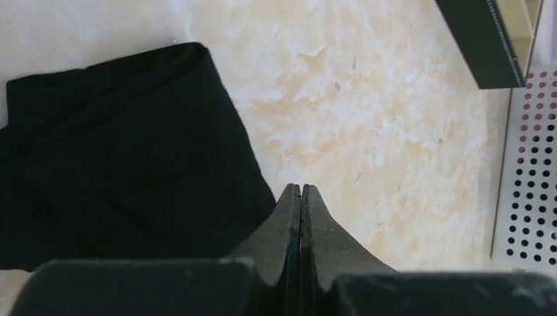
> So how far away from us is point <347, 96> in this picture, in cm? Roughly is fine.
26 cm.
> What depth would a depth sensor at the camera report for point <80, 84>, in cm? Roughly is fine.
14 cm.
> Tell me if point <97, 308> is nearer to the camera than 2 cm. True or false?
False.
